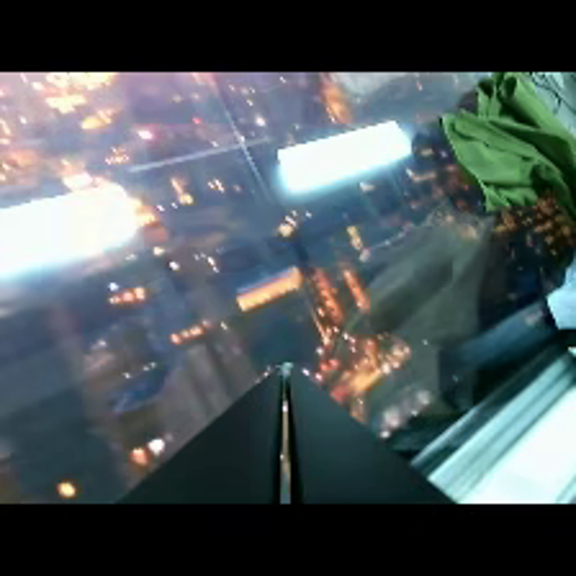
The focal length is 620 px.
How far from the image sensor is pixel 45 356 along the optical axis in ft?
1.30

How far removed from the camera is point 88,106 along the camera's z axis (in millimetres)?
483
